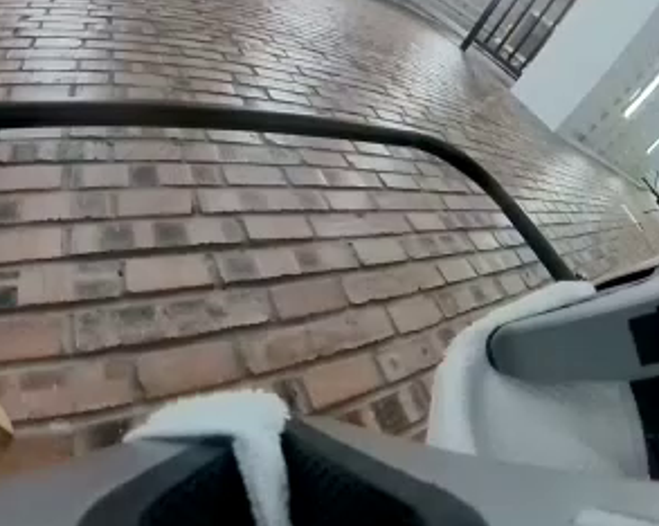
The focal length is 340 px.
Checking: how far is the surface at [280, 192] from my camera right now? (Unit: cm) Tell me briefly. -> Seen from the camera, the surface at [280, 192] lies at a depth of 57 cm.
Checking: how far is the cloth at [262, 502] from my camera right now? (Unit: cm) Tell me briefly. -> Seen from the camera, the cloth at [262, 502] lies at a depth of 9 cm.
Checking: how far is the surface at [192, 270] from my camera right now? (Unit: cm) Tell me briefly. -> Seen from the camera, the surface at [192, 270] lies at a depth of 41 cm.
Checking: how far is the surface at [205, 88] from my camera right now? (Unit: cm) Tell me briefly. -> Seen from the camera, the surface at [205, 88] lies at a depth of 68 cm.
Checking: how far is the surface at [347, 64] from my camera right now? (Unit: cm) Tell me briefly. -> Seen from the camera, the surface at [347, 64] lies at a depth of 121 cm.
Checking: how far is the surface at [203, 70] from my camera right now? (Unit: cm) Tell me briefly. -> Seen from the camera, the surface at [203, 70] lies at a depth of 72 cm.
